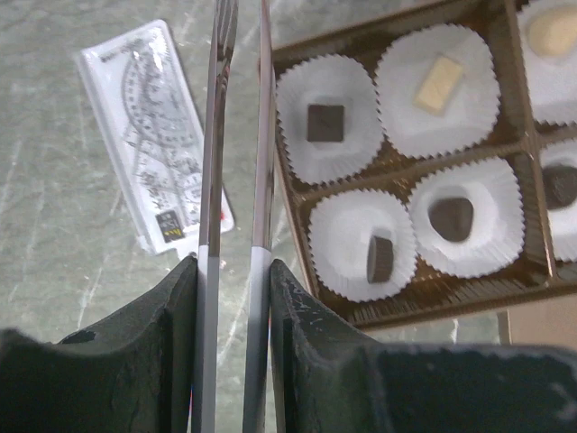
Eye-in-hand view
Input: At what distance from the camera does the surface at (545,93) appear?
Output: 29.1 cm
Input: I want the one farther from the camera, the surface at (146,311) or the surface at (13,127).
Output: the surface at (13,127)
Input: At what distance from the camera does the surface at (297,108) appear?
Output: 28.7 cm
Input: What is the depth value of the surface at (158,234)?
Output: 32.1 cm
